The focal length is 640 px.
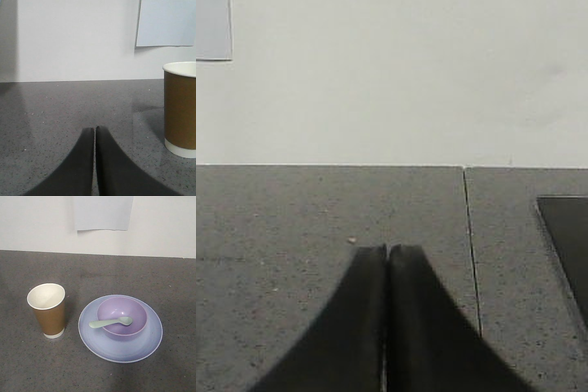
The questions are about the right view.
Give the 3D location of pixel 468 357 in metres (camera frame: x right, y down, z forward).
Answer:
(0.010, 0.020, 0.082)

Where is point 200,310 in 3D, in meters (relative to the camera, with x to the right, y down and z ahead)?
(-0.115, 0.068, 0.398)

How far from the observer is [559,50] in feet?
2.091

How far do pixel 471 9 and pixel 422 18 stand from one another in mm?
50

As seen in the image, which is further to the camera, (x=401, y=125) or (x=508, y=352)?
(x=401, y=125)

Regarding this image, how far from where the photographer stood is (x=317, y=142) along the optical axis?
0.682 metres

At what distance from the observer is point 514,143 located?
2.207 feet

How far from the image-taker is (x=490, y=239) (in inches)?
19.23

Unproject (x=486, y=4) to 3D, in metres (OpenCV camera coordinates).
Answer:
(0.094, -0.190, 0.626)

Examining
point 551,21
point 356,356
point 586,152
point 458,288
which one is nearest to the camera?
point 356,356

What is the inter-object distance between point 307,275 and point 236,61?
30.9cm

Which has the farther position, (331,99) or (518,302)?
(331,99)

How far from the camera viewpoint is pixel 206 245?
491 millimetres

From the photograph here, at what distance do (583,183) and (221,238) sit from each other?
13.03 inches

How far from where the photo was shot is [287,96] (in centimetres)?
66.7

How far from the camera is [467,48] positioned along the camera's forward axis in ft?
2.105

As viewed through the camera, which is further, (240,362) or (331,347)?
(240,362)

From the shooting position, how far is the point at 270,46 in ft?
2.133

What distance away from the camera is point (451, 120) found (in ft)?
2.191

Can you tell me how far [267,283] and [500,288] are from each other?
0.492 ft

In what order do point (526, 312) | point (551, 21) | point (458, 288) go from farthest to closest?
1. point (551, 21)
2. point (458, 288)
3. point (526, 312)

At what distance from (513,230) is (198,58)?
0.369 meters

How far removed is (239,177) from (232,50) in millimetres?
132
